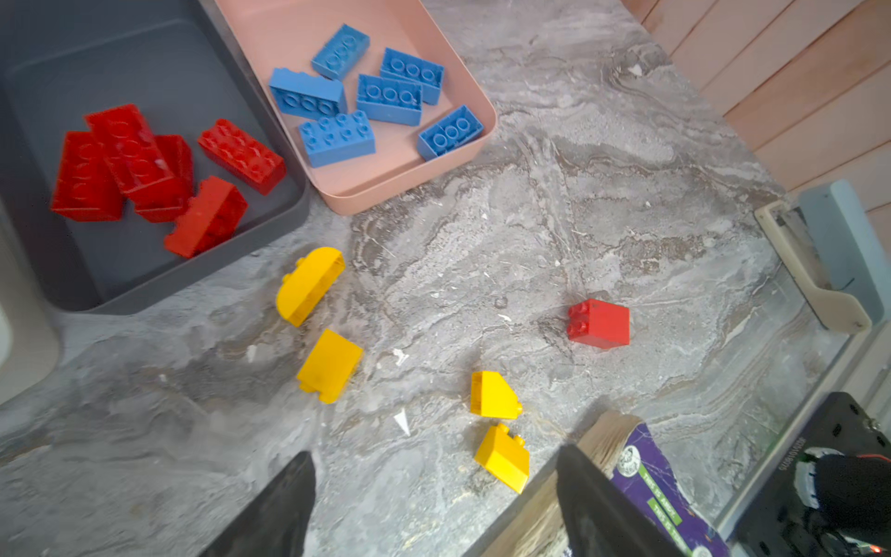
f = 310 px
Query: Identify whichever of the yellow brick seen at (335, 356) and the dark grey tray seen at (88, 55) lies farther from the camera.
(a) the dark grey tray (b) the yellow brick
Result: a
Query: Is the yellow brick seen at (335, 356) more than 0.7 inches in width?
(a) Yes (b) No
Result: a
